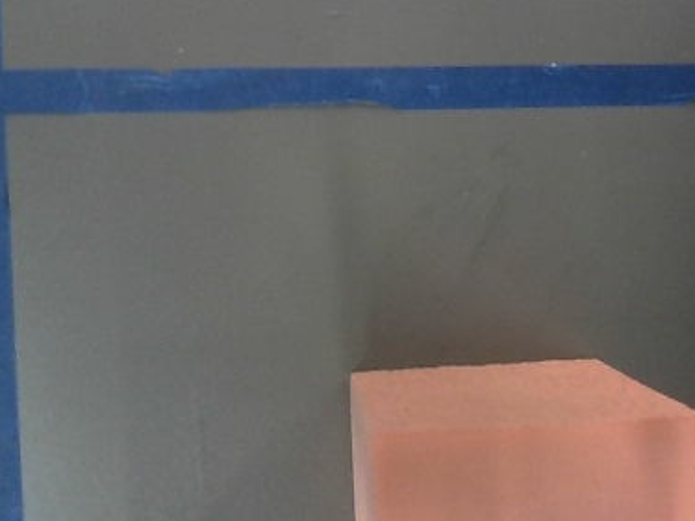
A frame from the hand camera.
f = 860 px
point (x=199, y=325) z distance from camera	20 cm
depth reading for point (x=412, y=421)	15 cm
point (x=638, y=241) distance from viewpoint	20 cm
